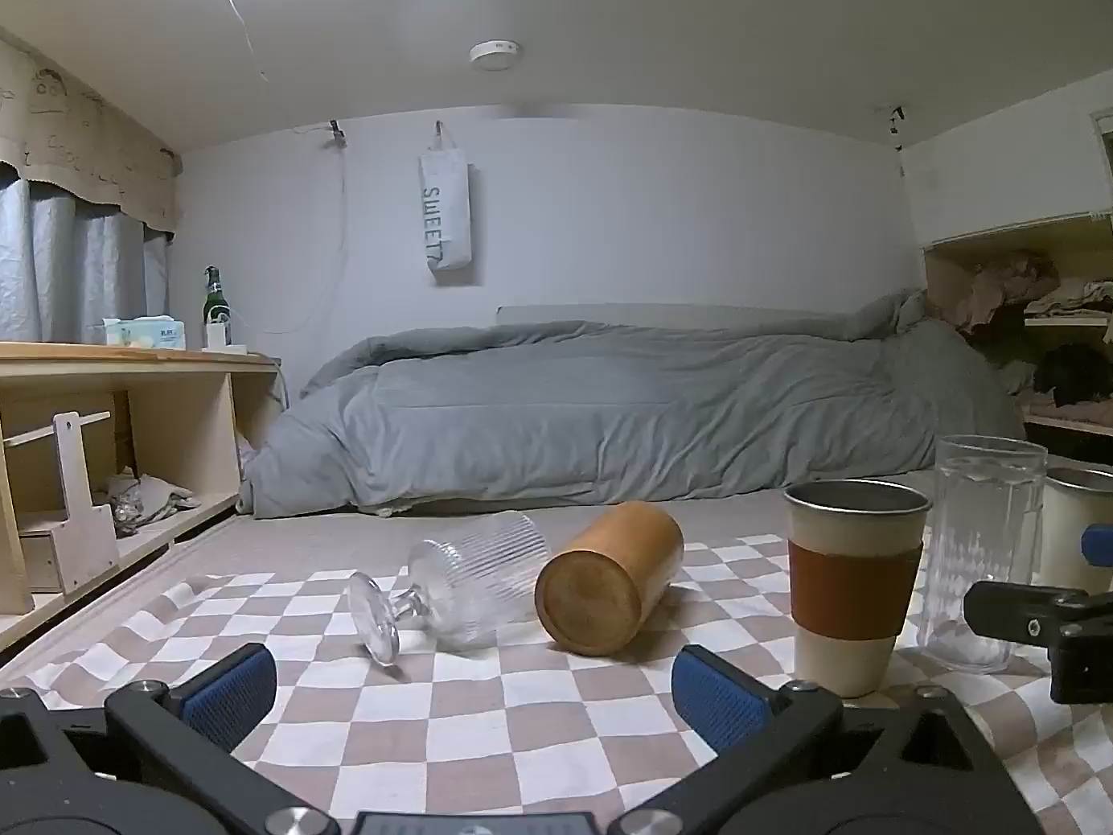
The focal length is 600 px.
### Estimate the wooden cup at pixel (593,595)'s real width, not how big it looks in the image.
About 6.2 cm, judging by the image.

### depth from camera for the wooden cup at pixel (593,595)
Roughly 34.5 cm from the viewpoint.

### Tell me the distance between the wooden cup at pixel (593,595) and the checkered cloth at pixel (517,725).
9.7 cm

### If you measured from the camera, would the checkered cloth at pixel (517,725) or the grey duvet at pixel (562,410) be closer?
the checkered cloth

